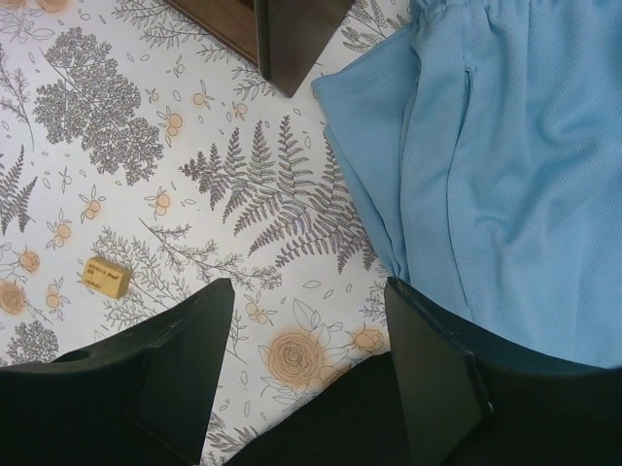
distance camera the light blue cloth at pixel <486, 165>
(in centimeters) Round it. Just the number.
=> 21
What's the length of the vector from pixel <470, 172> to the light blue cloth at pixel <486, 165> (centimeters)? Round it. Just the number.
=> 1
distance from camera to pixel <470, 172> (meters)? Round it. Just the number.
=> 0.22
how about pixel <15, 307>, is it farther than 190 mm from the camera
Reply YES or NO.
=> YES
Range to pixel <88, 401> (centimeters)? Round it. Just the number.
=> 5
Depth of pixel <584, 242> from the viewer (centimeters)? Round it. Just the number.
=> 22
